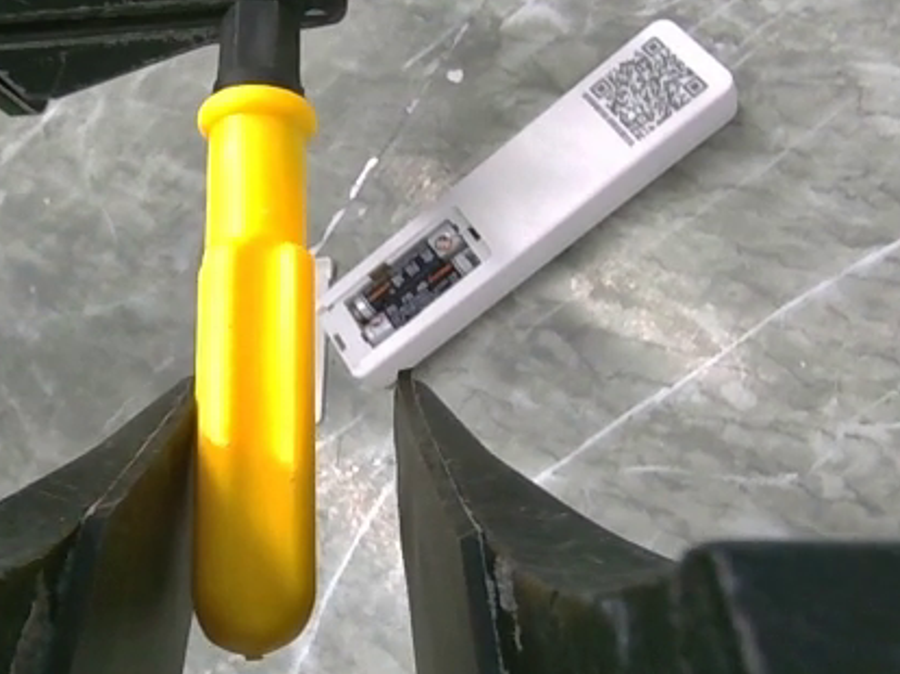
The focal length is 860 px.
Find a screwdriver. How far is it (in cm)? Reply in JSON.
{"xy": [255, 342], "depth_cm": 12.0}
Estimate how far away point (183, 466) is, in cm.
12.2
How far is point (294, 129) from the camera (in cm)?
13.3
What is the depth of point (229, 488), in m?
0.12
